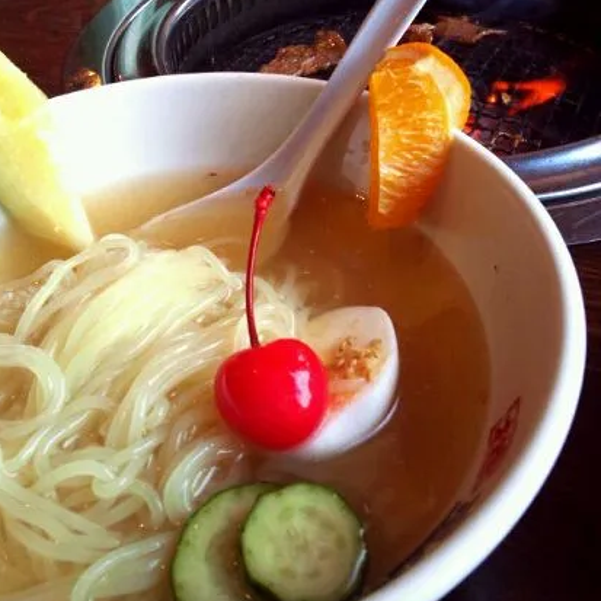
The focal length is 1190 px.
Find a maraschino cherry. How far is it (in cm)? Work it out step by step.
Position in the image: (271, 374)
Opposite edges: (262, 188), (277, 447)
Size in the image = sqrt((277 - 262)**2 + (447 - 188)**2) = 259 px
True size ~ 6.0 cm
Depth = focal length * true size / size in the image = 1190 * 6.0 / 259 = 27.6 cm
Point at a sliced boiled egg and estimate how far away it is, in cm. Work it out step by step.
Position in the image: (352, 379)
Opposite edges: (335, 456), (365, 307)
Size in the image = sqrt((365 - 335)**2 + (456 - 307)**2) = 152 px
True size ~ 3.7 cm
Depth = focal length * true size / size in the image = 1190 * 3.7 / 152 = 29.0 cm
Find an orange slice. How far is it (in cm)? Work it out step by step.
Position in the image: (412, 128)
Opposite edges: (392, 226), (428, 44)
Size in the image = sqrt((428 - 392)**2 + (226 - 44)**2) = 186 px
True size ~ 4.9 cm
Depth = focal length * true size / size in the image = 1190 * 4.9 / 186 = 31.3 cm
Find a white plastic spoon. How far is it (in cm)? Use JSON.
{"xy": [326, 104], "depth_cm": 33.9}
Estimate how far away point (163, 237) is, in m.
0.36
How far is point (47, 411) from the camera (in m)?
0.30
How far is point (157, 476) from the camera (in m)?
0.29
